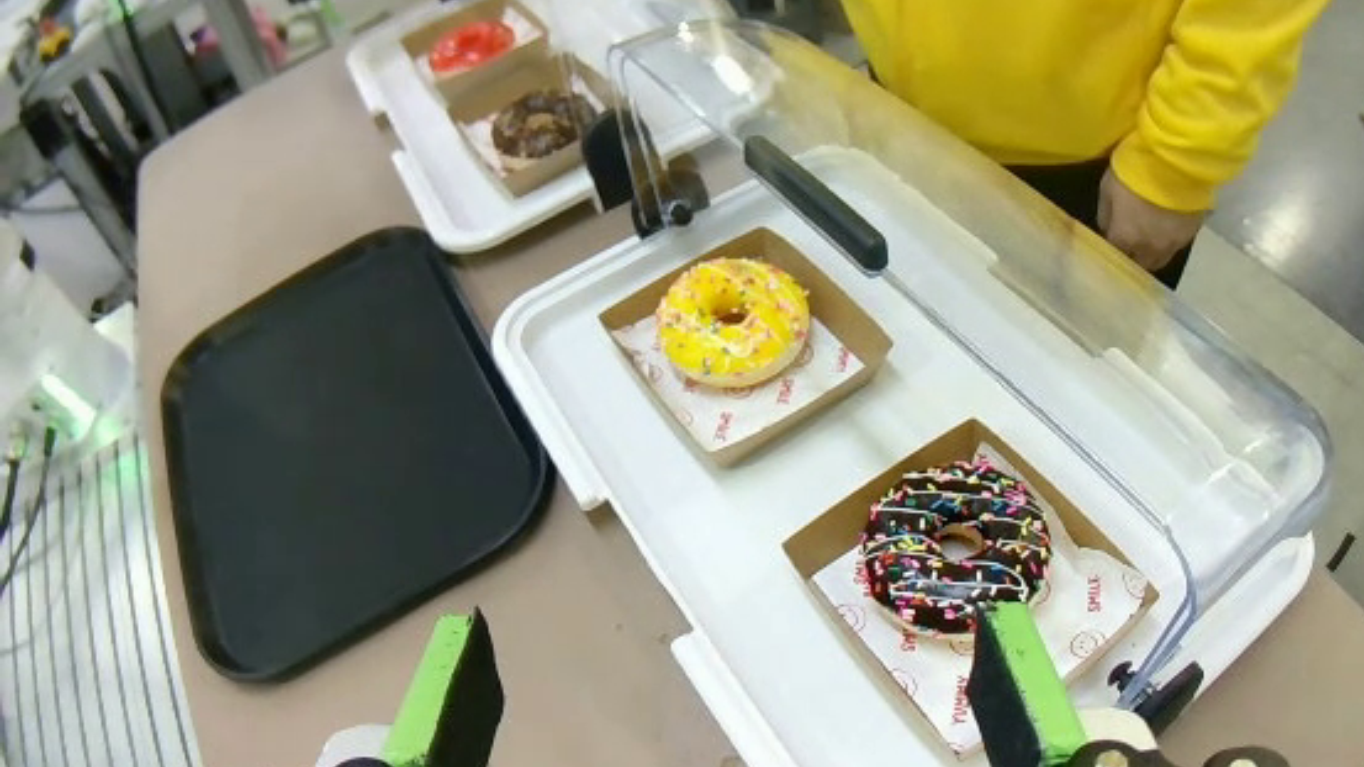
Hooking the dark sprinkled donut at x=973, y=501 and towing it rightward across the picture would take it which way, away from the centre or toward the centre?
Away from the centre
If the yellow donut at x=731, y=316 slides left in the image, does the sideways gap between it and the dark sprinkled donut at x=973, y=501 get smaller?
No
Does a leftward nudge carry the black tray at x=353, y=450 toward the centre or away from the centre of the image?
Away from the centre
